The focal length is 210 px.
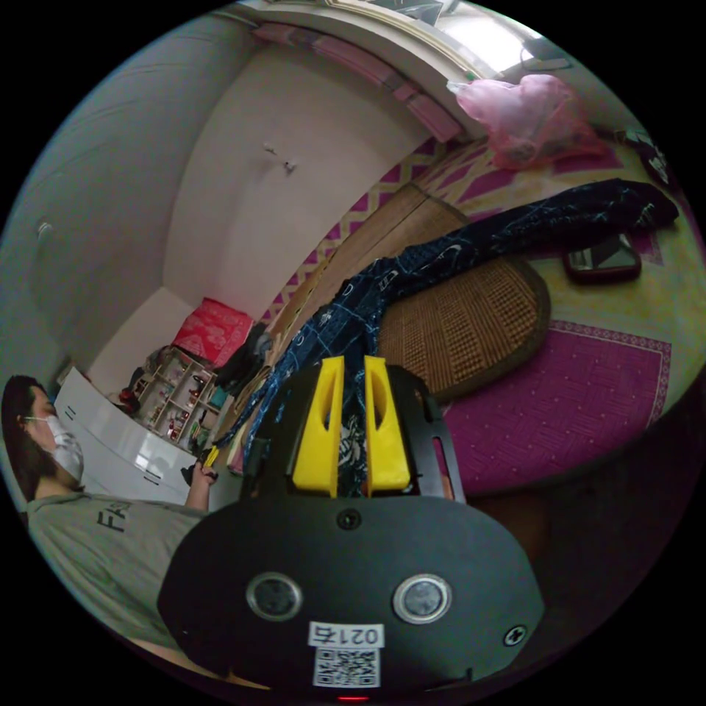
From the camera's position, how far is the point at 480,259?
332mm

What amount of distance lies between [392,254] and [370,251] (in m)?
0.313

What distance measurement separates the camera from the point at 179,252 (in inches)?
98.95

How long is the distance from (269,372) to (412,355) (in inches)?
35.63

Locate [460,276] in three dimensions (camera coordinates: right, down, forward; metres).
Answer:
(0.215, -0.171, 0.374)

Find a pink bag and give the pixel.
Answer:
(529,118)

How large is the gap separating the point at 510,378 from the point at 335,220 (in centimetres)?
255.5

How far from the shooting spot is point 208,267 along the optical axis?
9.068 ft

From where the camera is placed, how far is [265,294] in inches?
123.27

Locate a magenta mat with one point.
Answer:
(573, 397)

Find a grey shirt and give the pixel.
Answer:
(95, 545)

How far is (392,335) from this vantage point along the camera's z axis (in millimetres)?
452

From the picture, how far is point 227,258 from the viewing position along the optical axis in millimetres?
2640

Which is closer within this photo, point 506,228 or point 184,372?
point 506,228

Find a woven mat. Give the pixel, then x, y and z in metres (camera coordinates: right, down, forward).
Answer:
(470,323), at (0.181, -0.057, 0.295)

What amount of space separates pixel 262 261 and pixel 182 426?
293.0 cm

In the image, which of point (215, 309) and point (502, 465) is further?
point (215, 309)

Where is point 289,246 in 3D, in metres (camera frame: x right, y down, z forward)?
(-0.861, -1.504, 2.455)

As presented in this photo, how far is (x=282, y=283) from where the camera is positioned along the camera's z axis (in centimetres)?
292.7

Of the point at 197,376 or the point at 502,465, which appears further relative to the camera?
the point at 197,376

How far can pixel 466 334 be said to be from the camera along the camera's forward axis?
0.958 feet

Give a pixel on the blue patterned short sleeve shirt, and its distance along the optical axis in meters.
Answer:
(441, 257), 0.395 meters
